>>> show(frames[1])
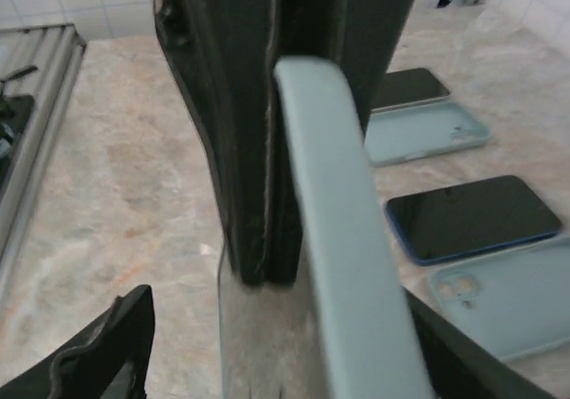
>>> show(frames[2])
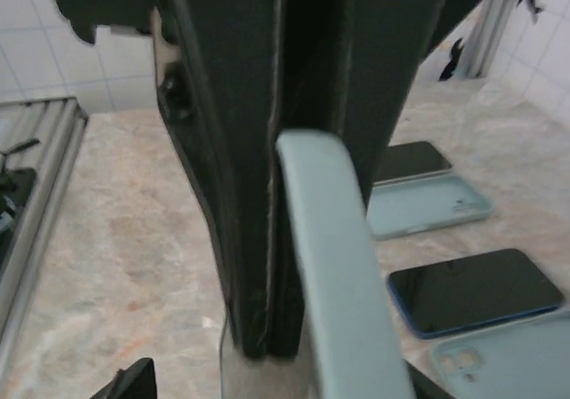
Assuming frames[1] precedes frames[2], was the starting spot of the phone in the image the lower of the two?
no

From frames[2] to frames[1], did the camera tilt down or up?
down

